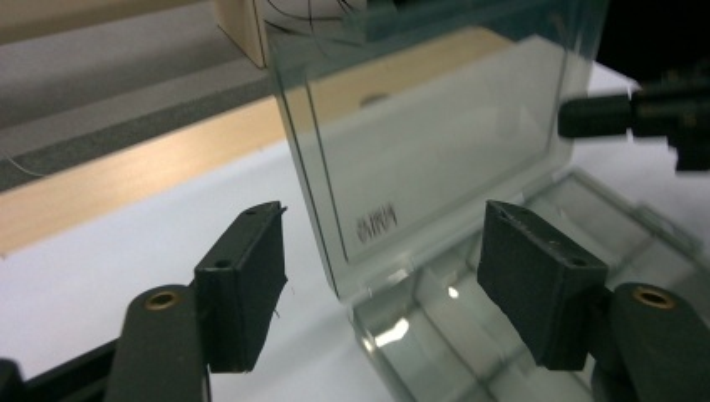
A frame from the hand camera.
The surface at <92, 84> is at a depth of 154 centimeters.
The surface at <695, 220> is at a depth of 28 centimeters.
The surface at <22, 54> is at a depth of 168 centimeters.
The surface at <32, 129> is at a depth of 135 centimeters.
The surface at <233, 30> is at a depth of 171 centimeters.
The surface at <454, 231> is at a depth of 23 centimeters.
